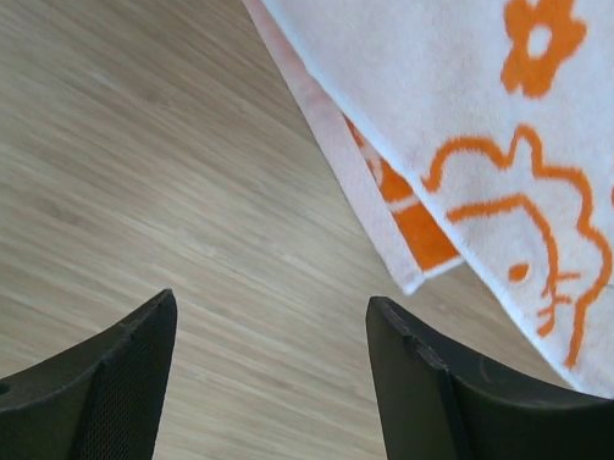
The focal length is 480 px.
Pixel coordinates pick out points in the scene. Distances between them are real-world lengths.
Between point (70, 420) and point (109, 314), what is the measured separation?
0.606ft

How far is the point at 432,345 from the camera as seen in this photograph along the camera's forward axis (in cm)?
10.2

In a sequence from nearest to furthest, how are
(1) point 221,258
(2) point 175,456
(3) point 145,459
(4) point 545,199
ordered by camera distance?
(3) point 145,459 → (1) point 221,258 → (4) point 545,199 → (2) point 175,456

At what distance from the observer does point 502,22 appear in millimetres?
225

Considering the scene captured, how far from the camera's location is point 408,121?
23.4 centimetres

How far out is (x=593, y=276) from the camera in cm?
29.2

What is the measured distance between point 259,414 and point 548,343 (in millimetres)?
187

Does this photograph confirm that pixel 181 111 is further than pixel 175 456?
No

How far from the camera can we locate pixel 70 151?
0.677 feet

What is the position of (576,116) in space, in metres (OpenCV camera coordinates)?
(0.138, -0.058, 0.252)

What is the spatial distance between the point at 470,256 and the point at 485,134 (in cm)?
6.9

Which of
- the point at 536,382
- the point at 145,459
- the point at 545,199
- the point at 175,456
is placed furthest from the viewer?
the point at 175,456

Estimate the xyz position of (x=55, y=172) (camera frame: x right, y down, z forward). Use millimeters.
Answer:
(-112, -26, 208)

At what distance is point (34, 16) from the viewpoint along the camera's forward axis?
0.604ft

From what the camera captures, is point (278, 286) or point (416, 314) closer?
point (278, 286)

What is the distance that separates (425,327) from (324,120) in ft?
0.44

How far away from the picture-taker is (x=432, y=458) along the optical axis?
90mm

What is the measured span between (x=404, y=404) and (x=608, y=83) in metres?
0.22

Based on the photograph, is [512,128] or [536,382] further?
[512,128]

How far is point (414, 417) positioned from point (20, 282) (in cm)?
20.4

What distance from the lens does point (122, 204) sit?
22.1 centimetres

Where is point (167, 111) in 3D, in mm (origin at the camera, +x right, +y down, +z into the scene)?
(-61, -52, 209)

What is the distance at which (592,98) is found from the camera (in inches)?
9.84
